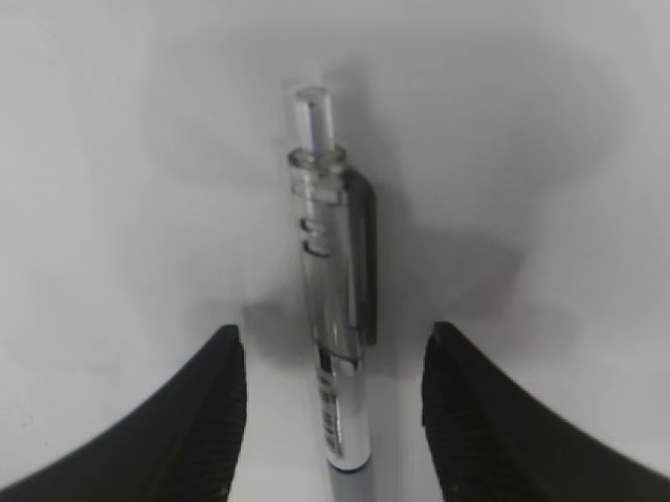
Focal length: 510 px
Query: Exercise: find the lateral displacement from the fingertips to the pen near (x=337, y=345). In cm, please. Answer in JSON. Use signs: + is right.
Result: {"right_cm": 0.1}
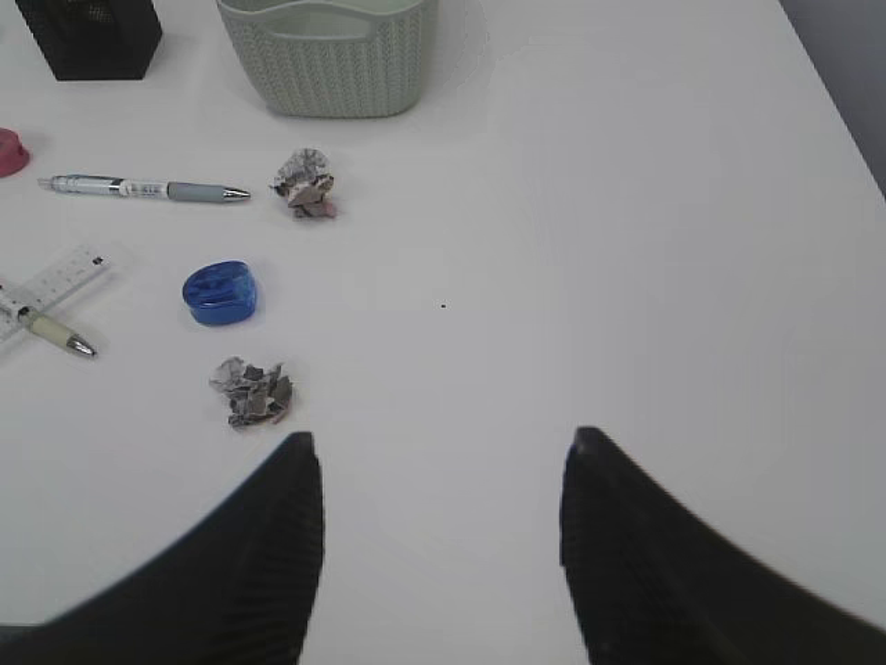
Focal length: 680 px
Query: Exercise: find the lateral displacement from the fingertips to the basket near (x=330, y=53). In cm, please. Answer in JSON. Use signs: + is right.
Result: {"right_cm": -6.7}
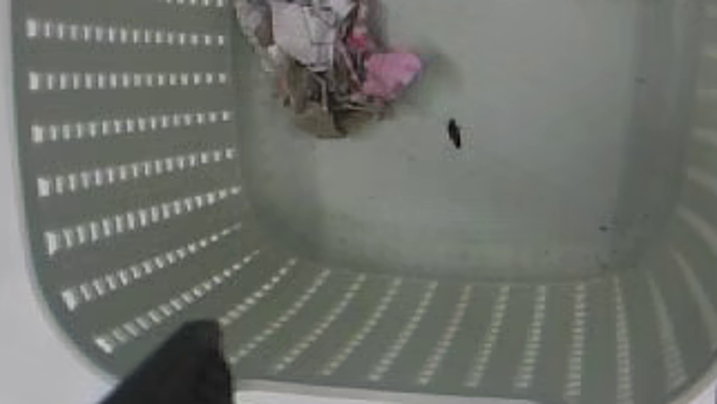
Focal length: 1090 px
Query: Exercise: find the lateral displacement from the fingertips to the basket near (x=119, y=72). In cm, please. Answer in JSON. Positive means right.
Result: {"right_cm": -8.1}
